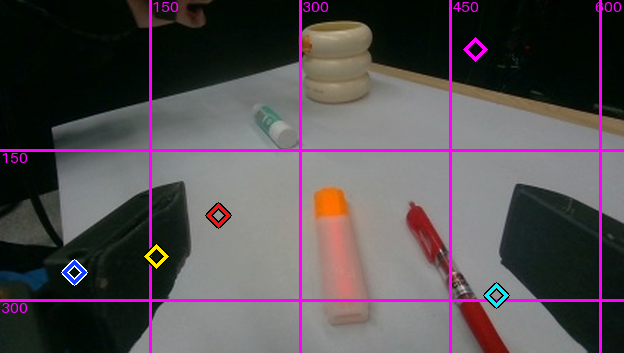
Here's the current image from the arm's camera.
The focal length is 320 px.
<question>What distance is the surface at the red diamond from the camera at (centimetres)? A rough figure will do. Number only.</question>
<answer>28</answer>
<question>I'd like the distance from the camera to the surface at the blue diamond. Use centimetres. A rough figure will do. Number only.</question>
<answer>5</answer>
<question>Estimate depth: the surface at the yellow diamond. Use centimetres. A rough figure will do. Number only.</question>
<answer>7</answer>
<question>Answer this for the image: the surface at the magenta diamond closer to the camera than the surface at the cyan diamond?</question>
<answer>no</answer>
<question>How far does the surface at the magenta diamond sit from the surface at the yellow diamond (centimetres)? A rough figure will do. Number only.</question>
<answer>163</answer>
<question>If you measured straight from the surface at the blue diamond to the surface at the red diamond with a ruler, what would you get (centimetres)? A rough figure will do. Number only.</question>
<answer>22</answer>
